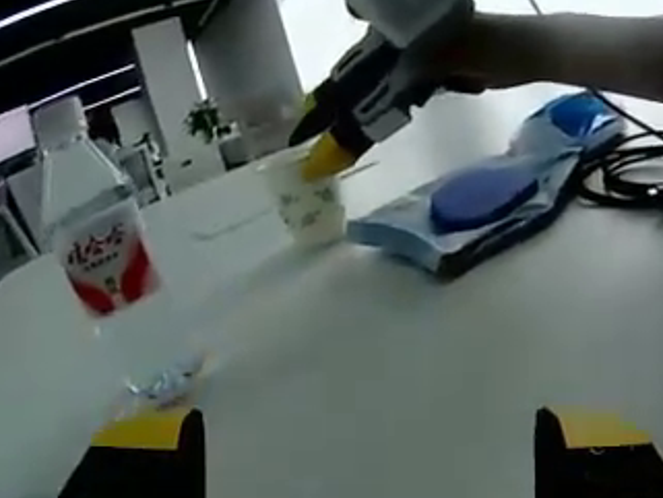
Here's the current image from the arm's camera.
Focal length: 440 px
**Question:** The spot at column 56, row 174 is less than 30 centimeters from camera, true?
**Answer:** yes

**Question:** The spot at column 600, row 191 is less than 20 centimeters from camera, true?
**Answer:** no

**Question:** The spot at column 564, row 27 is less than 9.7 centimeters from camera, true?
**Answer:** no

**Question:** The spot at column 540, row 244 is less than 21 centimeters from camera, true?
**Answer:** no

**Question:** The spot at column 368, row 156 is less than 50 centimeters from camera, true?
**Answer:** no

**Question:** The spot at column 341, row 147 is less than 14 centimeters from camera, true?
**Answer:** no

